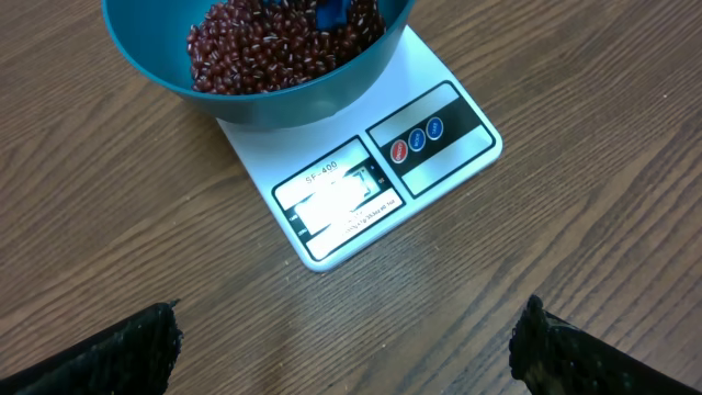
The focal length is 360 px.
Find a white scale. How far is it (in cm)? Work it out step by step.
Location: (352, 170)
Endpoints: (266, 201), (458, 80)
Size in the image = sqrt((458 - 266)^2 + (201 - 80)^2) = 227 px
Physical size: about 15.2 cm
Depth = focal length * physical size / size in the image = 360 * 15.2 / 227 = 24.1 cm
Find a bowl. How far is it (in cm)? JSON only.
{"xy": [149, 23], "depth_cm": 20.3}
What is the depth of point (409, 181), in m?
0.228
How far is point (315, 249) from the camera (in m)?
0.220
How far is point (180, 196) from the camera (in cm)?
25.3
